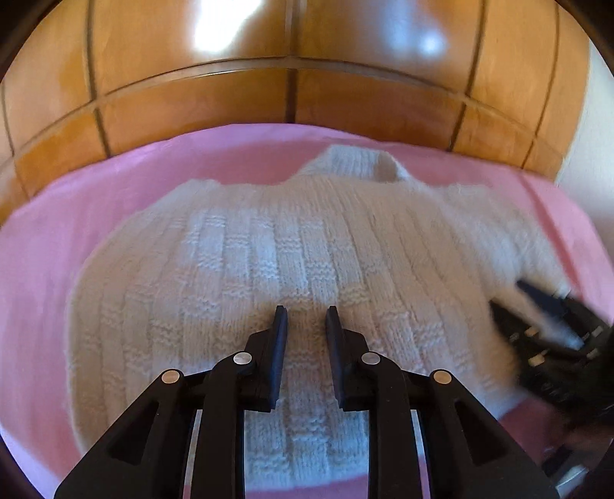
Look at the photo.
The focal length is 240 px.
Prompt: How far is the wooden wardrobe panels seen at 191,100 from where the picture was taken (centimeters)? Roughly is fine. Format: JSON
Response: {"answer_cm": 31}

Prompt: How far is point 150,345 from where the picture was taken (centimeters)? Roughly is fine. Format: JSON
Response: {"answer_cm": 10}

Prompt: How far is point 209,162 from where the picture was taken (centimeters)? Roughly is fine. Format: JSON
Response: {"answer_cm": 27}

Prompt: How far is point 292,241 from where the picture was taken (centimeters)? Roughly is fine. Format: JSON
Response: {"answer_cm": 15}

Prompt: How far is point 303,365 from where the picture was taken (centimeters)? Roughly is fine. Format: JSON
Response: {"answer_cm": 10}

